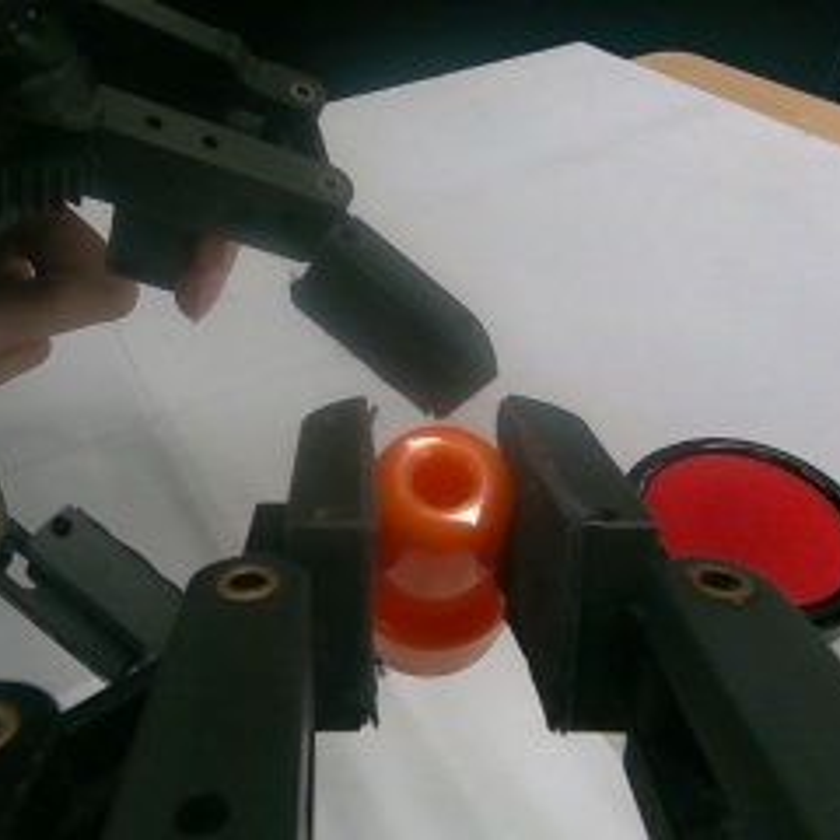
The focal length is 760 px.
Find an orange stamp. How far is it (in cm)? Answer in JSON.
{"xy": [439, 526], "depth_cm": 9.1}
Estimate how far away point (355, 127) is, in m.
0.461
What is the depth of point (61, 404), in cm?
28.7
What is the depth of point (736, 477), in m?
0.226
